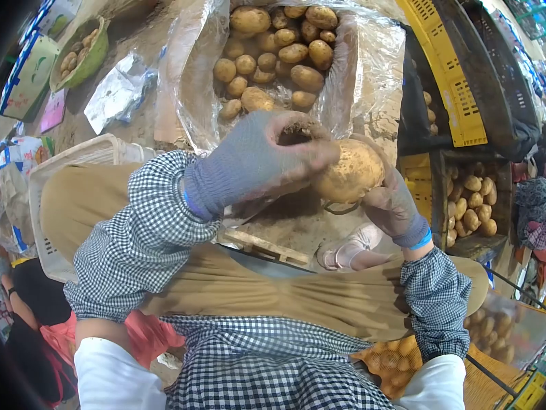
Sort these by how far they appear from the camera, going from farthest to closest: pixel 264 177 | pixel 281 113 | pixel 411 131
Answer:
pixel 411 131 → pixel 281 113 → pixel 264 177

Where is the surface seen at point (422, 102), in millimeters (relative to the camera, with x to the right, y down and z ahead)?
(396, -274, 407)

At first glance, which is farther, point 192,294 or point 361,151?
point 192,294

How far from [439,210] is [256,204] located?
0.56m

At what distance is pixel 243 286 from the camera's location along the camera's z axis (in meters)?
0.34

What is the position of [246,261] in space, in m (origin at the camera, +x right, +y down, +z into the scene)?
(-0.063, 0.134, 0.489)

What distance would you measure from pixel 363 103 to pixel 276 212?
1.346 ft

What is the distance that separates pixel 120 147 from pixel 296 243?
1.900 ft

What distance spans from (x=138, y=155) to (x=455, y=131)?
0.84 m

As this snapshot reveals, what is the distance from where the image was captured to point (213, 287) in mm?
311

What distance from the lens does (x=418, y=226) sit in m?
0.24

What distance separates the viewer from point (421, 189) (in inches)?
22.67

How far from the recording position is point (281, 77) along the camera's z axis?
1.907 ft

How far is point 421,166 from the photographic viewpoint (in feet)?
1.78

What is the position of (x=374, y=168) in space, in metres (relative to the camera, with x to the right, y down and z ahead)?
(0.106, -0.039, 0.200)

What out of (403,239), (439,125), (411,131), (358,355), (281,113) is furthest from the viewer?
(358,355)

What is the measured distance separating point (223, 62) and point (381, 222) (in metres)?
0.56

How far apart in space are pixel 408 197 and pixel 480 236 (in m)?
0.93

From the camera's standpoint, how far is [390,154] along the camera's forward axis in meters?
0.40

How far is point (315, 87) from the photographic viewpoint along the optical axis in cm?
55.4

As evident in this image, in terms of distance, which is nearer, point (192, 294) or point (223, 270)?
point (192, 294)

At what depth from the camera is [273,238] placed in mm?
673

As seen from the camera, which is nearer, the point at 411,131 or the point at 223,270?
the point at 223,270
